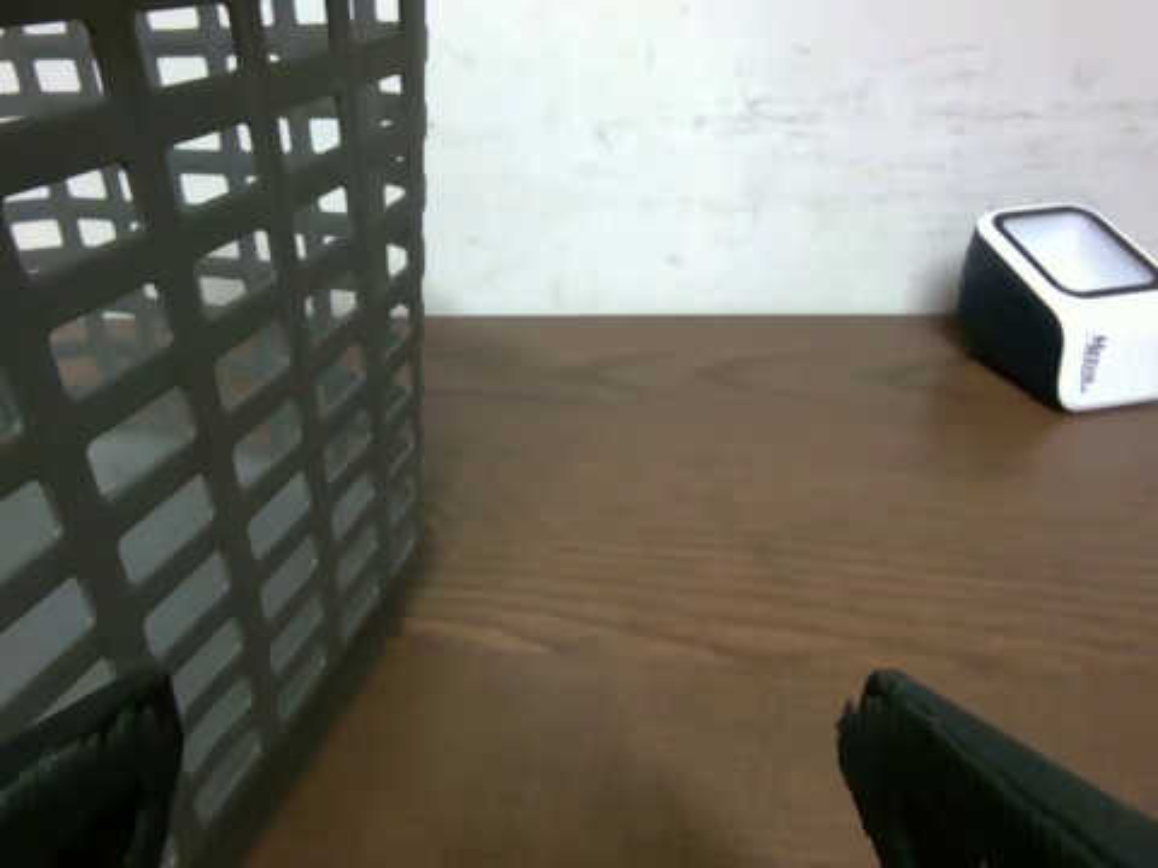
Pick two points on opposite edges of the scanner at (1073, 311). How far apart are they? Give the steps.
Real size ≈ 10.8 cm
Edge pixels: (1022, 390), (1123, 237)
Size in the image = √((1123 − 1022)² + (390 − 237)²) = 183 px
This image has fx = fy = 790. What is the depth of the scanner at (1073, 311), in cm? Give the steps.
Depth = focal length × real size ÷ size in the image = 790 × 10.8 ÷ 183 = 46.6 cm
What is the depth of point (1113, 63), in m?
0.500
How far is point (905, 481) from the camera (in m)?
0.407
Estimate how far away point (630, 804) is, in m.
0.263
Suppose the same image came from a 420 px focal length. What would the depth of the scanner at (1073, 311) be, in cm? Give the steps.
Depth = focal length × real size ÷ size in the image = 420 × 10.8 ÷ 183 = 24.8 cm
